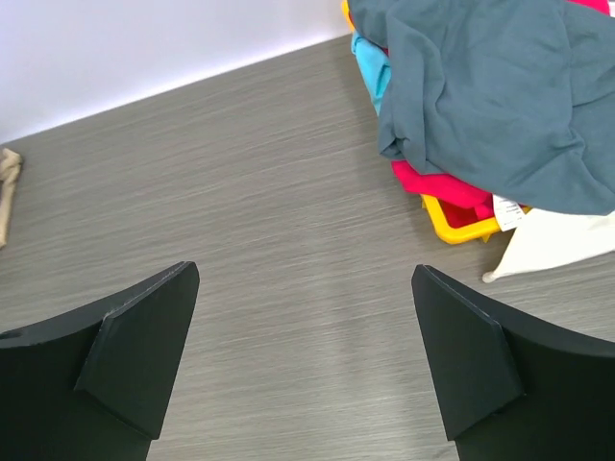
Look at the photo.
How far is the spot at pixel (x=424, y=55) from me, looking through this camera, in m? The spot at pixel (x=424, y=55) sits about 0.335 m away.
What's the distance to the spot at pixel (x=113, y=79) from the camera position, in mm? That's 606 mm.
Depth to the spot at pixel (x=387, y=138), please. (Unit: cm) Roughly 34.5 cm.
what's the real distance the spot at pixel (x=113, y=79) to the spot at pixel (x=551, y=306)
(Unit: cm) They're about 68.5 cm apart.
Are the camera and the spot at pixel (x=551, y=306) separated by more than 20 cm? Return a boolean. True
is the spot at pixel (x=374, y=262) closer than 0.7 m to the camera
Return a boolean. True
